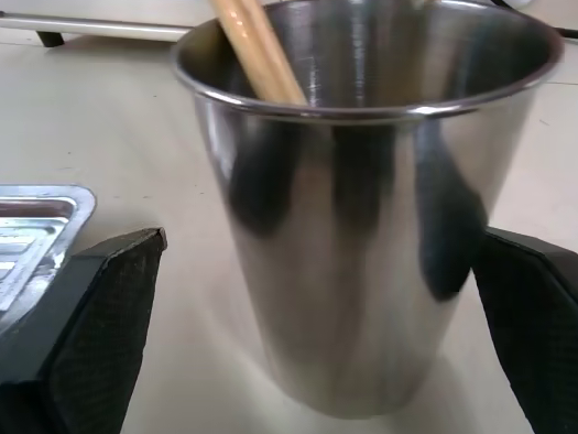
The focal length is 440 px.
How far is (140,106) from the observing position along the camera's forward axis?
9.87 inches

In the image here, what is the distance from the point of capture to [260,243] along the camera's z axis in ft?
0.245

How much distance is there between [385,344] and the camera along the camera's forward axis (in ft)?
0.282

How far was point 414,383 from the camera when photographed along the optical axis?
10.4 cm

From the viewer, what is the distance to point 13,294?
13.2 cm

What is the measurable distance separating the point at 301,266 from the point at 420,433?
60 millimetres

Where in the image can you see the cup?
(362, 210)

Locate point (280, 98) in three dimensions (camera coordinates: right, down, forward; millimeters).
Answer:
(-2, -24, 89)

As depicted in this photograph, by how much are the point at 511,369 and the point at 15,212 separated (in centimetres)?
16.6

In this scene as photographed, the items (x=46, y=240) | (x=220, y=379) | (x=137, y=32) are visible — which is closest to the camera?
(x=220, y=379)

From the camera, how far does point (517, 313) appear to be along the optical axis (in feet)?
0.254

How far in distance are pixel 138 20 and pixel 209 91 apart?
0.268m

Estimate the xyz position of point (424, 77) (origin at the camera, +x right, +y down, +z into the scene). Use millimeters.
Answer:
(30, -30, 95)

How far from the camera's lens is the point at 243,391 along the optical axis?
11.4 centimetres

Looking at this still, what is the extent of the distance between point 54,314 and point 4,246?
0.112 m

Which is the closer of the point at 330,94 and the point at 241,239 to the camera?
the point at 241,239

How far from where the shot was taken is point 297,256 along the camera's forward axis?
0.072 m

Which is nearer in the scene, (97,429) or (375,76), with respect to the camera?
(97,429)
